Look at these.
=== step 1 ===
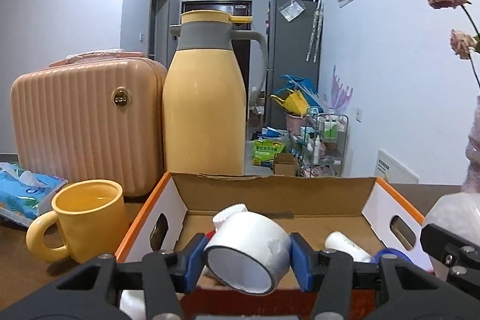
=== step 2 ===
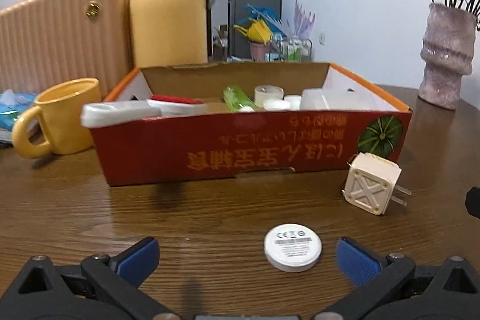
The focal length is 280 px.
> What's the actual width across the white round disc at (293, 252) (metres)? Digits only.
0.042
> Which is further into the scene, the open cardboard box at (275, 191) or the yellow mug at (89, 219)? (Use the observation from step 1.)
open cardboard box
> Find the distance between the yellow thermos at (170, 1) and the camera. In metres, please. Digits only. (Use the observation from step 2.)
0.378
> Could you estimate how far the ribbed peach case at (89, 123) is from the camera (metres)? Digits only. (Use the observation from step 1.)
0.390
